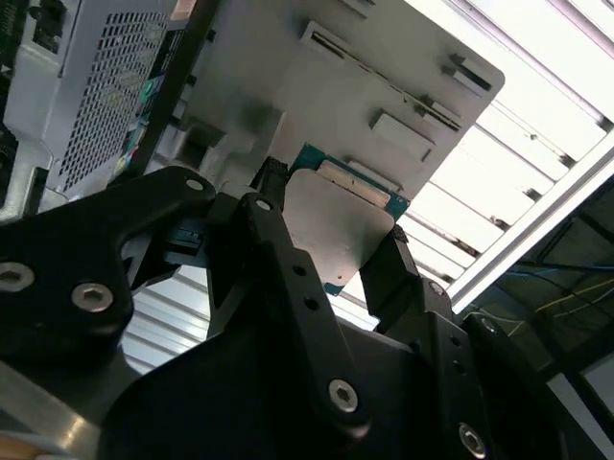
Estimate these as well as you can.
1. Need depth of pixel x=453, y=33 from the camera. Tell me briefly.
The depth of pixel x=453, y=33 is 29 centimetres.
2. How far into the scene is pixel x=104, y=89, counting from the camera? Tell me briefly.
Seen from the camera, pixel x=104, y=89 lies at a depth of 20 centimetres.
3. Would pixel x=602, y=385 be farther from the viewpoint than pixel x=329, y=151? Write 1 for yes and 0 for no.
1
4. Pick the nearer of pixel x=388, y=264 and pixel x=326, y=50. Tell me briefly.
Of pixel x=388, y=264 and pixel x=326, y=50, the one in front from the camera's view is pixel x=388, y=264.
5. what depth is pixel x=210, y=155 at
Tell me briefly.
The depth of pixel x=210, y=155 is 30 centimetres.
